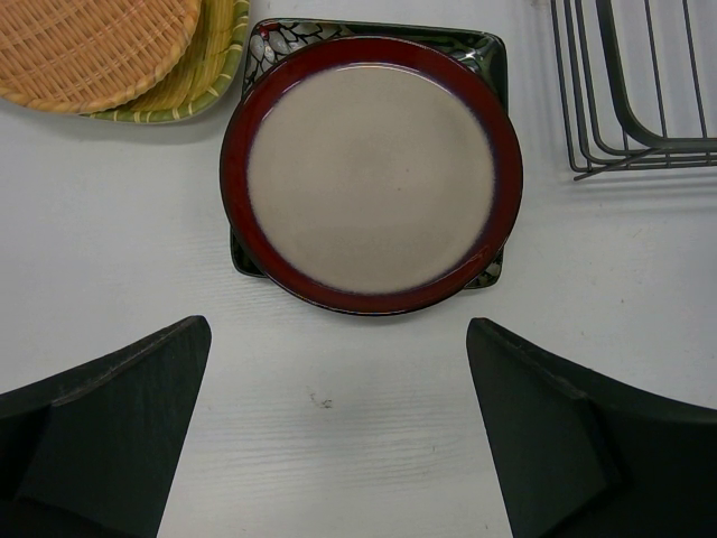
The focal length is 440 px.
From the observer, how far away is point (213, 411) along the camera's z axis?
316mm

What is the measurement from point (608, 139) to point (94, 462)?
0.38m

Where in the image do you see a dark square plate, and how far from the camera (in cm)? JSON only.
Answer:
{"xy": [482, 52], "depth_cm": 31.6}

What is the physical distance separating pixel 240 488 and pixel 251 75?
0.973 feet

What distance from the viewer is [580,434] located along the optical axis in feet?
0.25

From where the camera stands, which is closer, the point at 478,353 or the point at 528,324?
the point at 478,353

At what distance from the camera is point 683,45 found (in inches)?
13.40

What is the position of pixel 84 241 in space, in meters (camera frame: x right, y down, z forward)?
(-0.203, -0.026, 0.327)

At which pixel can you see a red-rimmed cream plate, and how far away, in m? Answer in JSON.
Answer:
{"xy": [371, 175], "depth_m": 0.307}

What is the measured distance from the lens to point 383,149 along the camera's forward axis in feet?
1.01

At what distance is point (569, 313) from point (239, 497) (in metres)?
0.28

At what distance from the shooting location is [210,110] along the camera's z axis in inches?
13.23

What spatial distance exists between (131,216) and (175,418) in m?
0.25

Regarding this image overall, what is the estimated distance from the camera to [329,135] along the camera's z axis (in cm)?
30.9

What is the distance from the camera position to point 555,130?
0.34 meters

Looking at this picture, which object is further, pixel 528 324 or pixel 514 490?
pixel 528 324

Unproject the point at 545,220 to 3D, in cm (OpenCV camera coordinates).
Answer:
(14.5, -4.2, 33.0)

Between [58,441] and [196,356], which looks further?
[196,356]

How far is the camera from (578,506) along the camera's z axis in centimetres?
7.8
